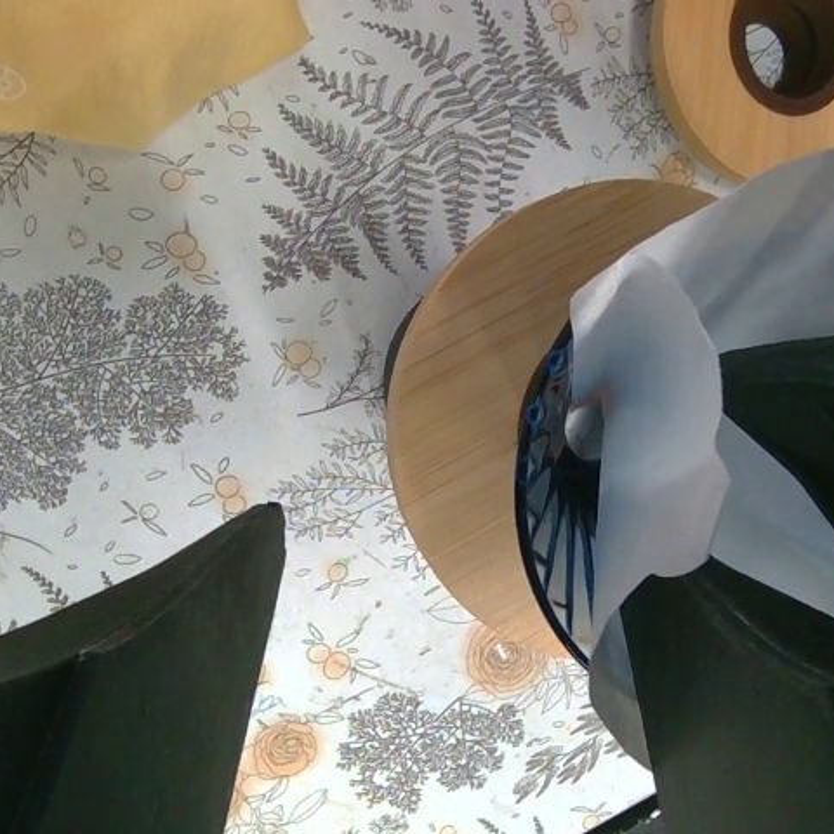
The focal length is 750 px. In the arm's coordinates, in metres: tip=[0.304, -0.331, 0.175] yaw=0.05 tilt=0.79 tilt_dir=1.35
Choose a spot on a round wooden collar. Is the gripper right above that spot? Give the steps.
Round wooden collar: pixel (490, 320)
Spot straight below the gripper: (422, 494)
Error right in the image ≈ 0.016 m
Error up in the image ≈ 0.039 m
Image right, in the arm's axes = (cos(yaw), sin(yaw)) = (cos(0.05), sin(0.05)) = (0.999, 0.050)
Image up, in the arm's axes = (-sin(yaw), cos(yaw)) = (-0.050, 0.999)
Move = error right × image right + error up × image up = 0.016 × (0.999, 0.050) + 0.039 × (-0.050, 0.999) = (0.014, 0.040) m
New position = tip + move = (0.304, -0.331) + (0.014, 0.040) = (0.318, -0.291) m
Distance to move = √(0.014² + 0.040²) = 0.042 m
Lined up (within 0.02 m)? 0.042 ≥ 0.02, so no
